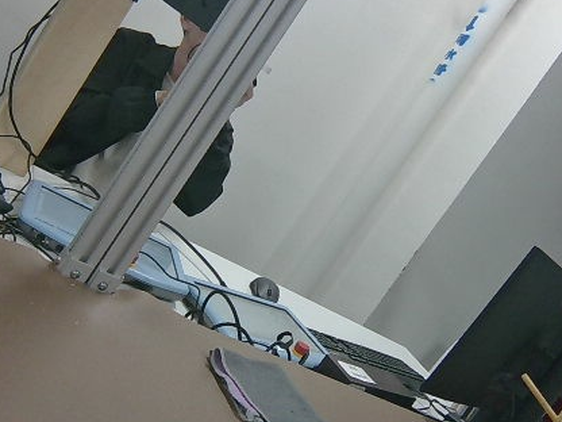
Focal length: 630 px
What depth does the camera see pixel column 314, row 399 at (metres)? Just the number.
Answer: 0.82
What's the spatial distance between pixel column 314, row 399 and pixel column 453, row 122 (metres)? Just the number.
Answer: 2.12
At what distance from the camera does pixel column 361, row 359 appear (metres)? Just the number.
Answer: 1.41
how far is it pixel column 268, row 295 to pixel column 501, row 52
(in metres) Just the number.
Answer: 1.78
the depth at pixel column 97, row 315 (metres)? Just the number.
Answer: 0.67
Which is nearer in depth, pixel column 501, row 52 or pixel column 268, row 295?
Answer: pixel column 268, row 295
